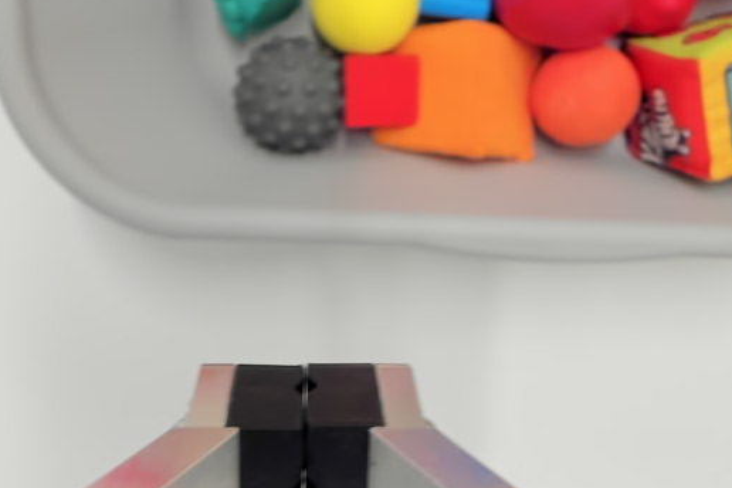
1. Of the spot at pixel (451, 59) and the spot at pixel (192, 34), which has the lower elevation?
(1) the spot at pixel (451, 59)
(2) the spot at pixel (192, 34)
(2) the spot at pixel (192, 34)
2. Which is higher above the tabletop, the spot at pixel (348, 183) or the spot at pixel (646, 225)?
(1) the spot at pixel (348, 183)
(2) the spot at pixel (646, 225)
(2) the spot at pixel (646, 225)
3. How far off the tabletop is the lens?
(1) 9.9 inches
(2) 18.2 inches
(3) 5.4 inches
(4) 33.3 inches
(2) 18.2 inches
